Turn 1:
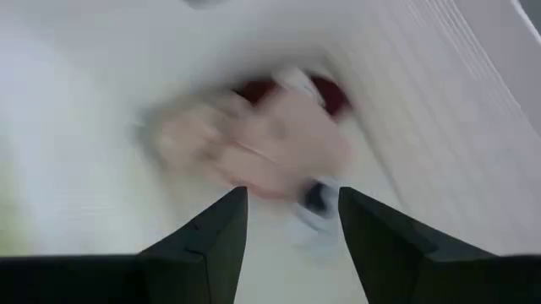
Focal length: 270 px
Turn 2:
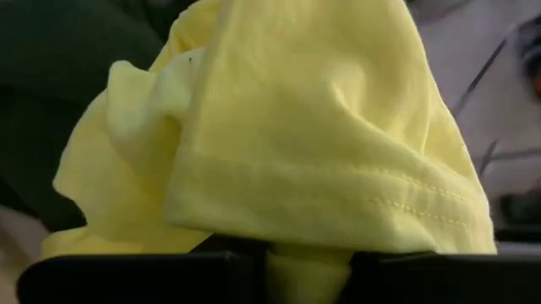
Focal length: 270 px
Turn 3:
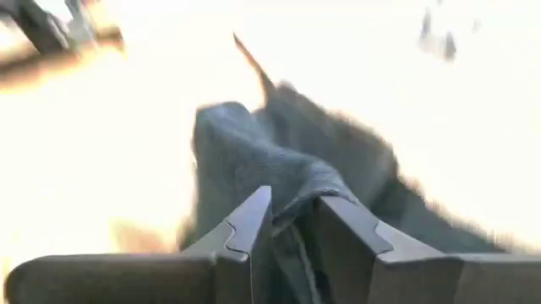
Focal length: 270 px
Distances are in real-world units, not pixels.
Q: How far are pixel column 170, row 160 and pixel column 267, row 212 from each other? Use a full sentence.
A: Pixel column 170, row 160 and pixel column 267, row 212 are 16.8 in apart.
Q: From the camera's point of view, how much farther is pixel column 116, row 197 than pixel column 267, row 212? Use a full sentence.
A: From the camera, pixel column 116, row 197 is more distant than pixel column 267, row 212 by 14.1 in.
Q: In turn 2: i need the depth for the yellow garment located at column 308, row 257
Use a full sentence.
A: From the lens, the yellow garment located at column 308, row 257 is about 2.6 in away.
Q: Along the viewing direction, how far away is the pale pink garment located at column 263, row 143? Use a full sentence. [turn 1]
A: From where the picture was taken, the pale pink garment located at column 263, row 143 is about 11.4 in away.
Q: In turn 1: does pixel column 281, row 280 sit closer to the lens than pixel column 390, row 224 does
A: No.
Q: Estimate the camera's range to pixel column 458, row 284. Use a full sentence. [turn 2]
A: The distance between the lens and pixel column 458, row 284 is 1.4 in.
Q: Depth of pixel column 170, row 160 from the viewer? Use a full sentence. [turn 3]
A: From the lens, pixel column 170, row 160 is about 18.5 in away.
